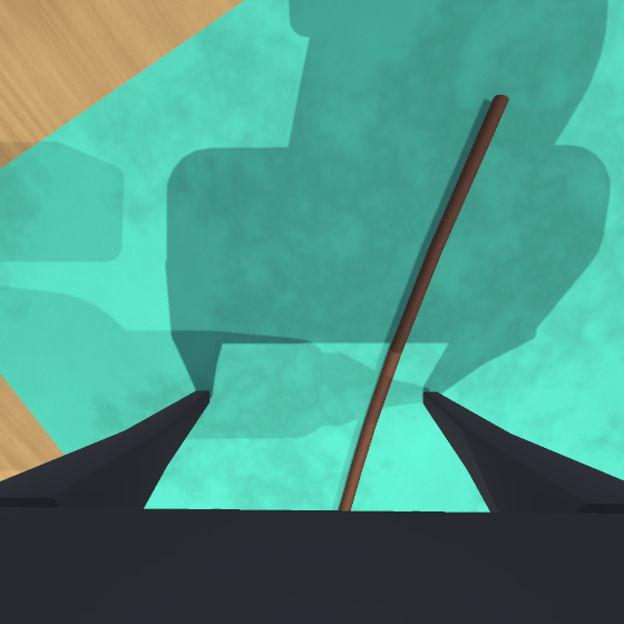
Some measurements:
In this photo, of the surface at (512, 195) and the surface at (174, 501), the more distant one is the surface at (174, 501).
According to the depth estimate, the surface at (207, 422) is 14.2 centimetres from the camera.
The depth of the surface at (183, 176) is 12.3 centimetres.
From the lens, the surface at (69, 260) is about 12.9 centimetres away.
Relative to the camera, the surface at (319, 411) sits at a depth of 14.0 centimetres.
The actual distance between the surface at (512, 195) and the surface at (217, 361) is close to 14.5 centimetres.
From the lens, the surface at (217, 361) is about 13.6 centimetres away.
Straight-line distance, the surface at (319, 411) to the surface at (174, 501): 8.7 centimetres.
